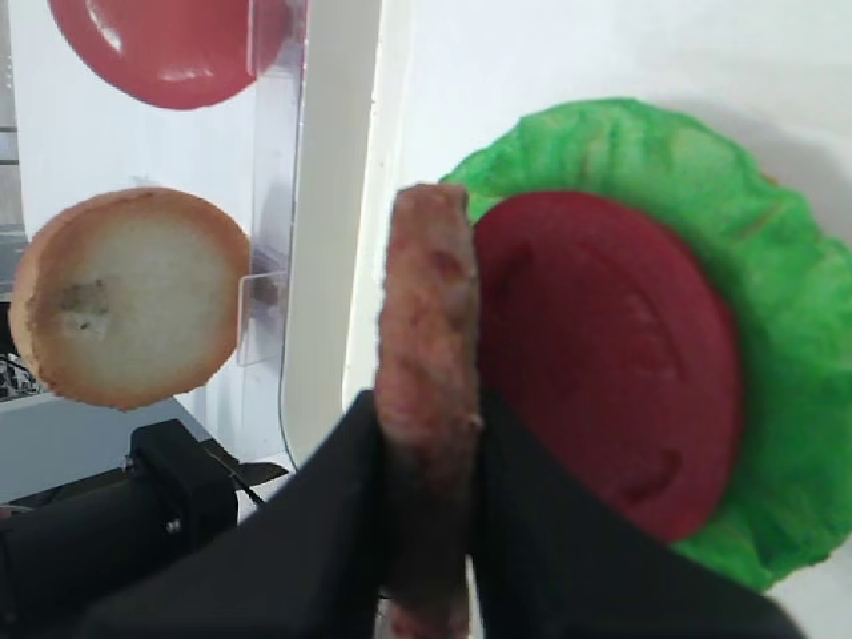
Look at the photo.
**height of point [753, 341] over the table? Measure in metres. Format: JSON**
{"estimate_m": 0.022}

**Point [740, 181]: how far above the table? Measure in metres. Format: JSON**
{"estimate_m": 0.021}

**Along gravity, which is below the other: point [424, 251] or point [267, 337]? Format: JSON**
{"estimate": "point [267, 337]"}

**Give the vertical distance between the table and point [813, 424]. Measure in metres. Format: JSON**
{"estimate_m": 0.023}

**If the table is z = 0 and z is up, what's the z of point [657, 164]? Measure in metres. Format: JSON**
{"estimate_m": 0.020}

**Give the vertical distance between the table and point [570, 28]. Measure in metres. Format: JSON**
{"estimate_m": 0.000}

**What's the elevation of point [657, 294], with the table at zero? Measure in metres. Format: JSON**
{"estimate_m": 0.030}

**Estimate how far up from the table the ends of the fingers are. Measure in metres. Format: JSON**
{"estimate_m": 0.075}

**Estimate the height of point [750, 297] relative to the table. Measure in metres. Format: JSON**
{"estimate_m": 0.022}

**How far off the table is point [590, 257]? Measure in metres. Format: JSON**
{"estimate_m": 0.030}

